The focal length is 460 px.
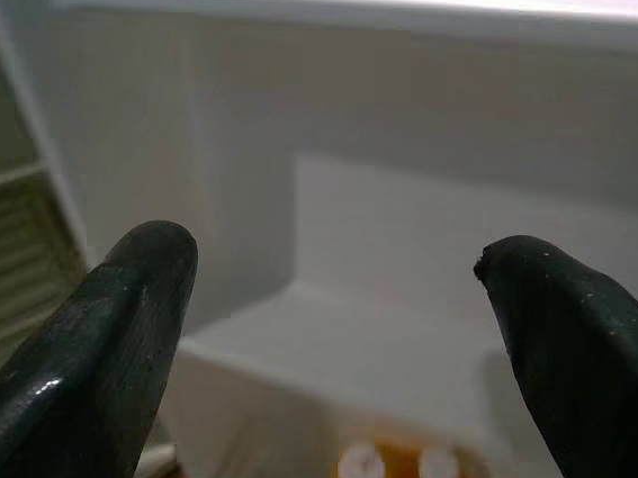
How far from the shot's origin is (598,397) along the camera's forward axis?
0.068m

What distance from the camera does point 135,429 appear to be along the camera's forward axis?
0.231 feet

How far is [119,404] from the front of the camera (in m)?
0.064

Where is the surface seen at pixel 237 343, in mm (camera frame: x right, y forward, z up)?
(-47, 260, -60)

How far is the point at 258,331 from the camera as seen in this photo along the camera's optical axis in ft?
0.867

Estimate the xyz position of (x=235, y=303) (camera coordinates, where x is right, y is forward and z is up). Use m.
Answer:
(-0.051, 0.277, -0.039)

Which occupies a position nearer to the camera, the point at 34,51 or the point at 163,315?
the point at 163,315

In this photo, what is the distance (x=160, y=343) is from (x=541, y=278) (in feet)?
0.220

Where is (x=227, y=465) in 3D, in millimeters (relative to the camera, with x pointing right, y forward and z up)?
(-85, 426, -211)

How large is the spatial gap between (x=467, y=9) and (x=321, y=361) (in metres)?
0.188

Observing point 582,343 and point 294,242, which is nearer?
point 582,343

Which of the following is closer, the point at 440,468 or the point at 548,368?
the point at 548,368

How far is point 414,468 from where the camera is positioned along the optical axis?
0.357m

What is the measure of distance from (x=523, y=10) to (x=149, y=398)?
0.397ft

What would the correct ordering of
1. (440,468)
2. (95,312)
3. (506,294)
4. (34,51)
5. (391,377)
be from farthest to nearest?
1. (440,468)
2. (391,377)
3. (34,51)
4. (506,294)
5. (95,312)

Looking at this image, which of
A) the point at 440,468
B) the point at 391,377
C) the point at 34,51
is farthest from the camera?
the point at 440,468

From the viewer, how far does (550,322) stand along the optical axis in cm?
7.8

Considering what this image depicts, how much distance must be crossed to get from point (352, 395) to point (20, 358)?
198 millimetres

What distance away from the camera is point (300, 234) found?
250mm

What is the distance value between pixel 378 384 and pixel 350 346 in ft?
0.086

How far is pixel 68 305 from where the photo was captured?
64 millimetres

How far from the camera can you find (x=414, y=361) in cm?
24.4
